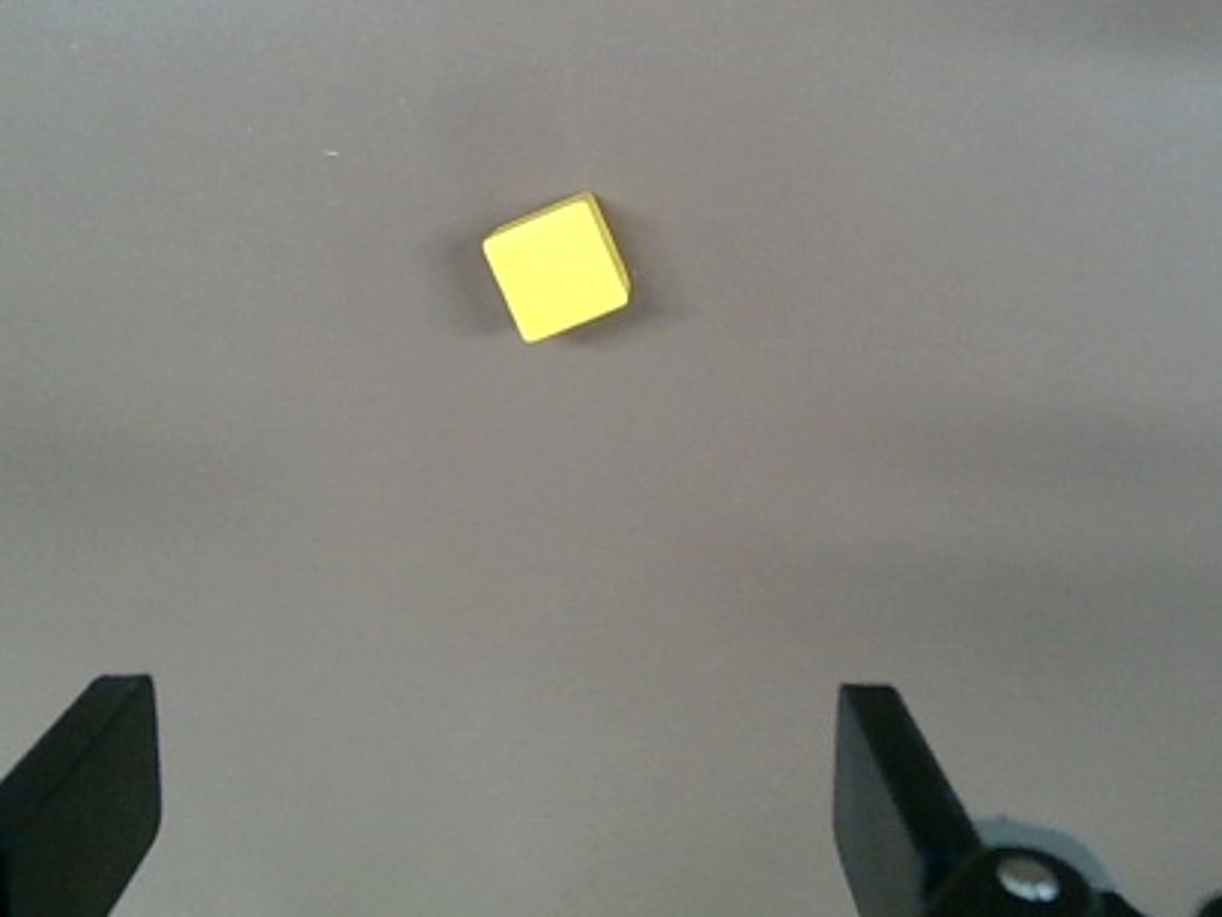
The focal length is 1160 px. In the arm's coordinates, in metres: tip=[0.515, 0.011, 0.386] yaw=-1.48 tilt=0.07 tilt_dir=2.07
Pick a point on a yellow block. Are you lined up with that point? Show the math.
Yellow block: at (557, 267)
Where the gripper would land: (602, 316)
Gap right in the image ≈ -0.019 m
Gap up in the image ≈ 0.022 m
Image right, in the arm's axes = (cos(yaw), sin(yaw)) = (cos(-1.48), sin(-1.48)) = (0.091, -0.996)
Image up, in the arm's axes = (-sin(yaw), cos(yaw)) = (0.996, 0.091)
Move = gap right × image right + gap up × image up = -0.019 × (0.091, -0.996) + 0.022 × (0.996, 0.091) = (0.020, 0.021) m
New position = tip + move = (0.515, 0.011) + (0.020, 0.021) = (0.535, 0.032) m
Length of the move = √(0.020² + 0.021²) = 0.029 m
Lined up (within 0.02 m)? 0.029 ≥ 0.02, so no
